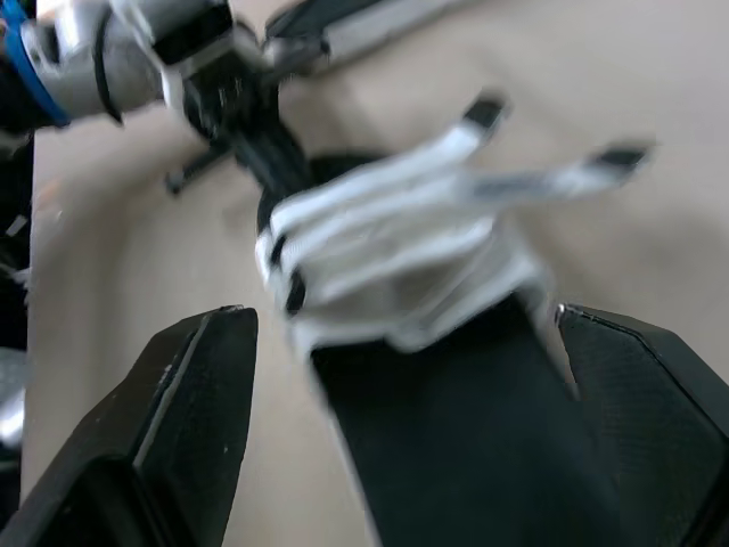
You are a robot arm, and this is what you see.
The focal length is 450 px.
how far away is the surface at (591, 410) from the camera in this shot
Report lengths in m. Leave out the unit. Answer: 0.088
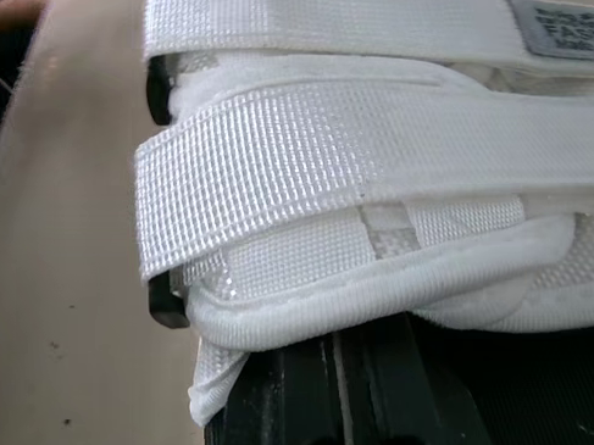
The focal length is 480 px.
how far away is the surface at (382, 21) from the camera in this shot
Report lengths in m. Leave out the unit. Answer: 0.098
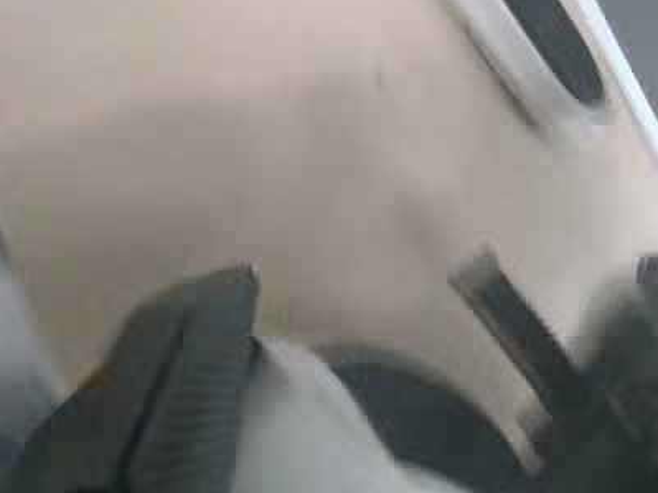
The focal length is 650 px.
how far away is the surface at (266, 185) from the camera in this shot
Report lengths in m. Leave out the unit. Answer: 0.164
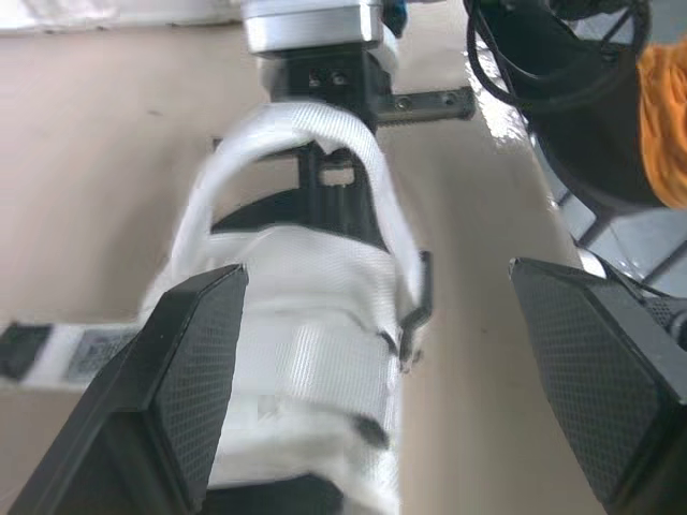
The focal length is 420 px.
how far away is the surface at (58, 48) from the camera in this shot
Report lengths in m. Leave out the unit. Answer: 0.298
